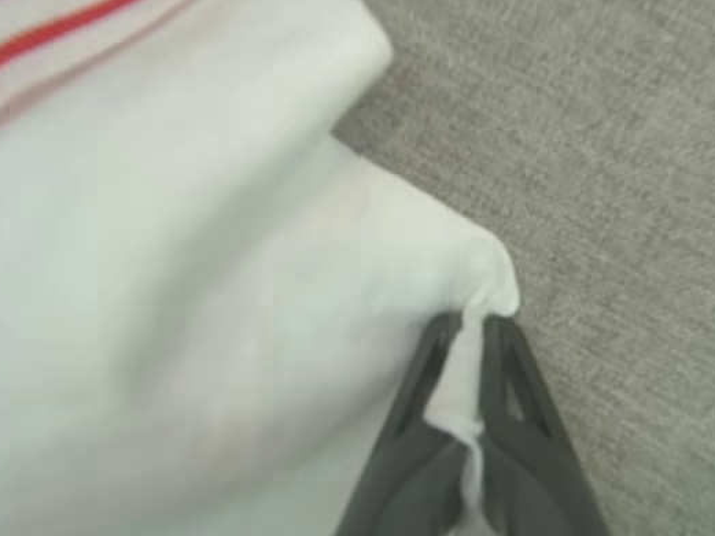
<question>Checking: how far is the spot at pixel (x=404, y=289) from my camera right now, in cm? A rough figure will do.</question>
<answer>9 cm or so.</answer>
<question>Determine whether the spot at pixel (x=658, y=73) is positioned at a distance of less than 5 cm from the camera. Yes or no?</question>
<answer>No.</answer>
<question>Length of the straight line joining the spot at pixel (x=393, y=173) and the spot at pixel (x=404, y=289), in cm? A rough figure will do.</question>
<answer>Somewhere around 2 cm.</answer>
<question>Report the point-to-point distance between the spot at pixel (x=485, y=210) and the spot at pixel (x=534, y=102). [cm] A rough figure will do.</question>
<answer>Around 2 cm, point to point.</answer>
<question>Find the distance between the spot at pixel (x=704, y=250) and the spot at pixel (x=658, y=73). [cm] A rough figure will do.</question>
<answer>About 3 cm, straight-line.</answer>
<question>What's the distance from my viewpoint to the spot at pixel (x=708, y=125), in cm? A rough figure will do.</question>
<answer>Roughly 9 cm.</answer>
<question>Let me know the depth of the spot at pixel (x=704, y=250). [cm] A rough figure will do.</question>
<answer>It's about 9 cm away.</answer>
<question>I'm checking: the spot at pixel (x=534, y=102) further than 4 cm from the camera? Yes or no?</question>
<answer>Yes.</answer>
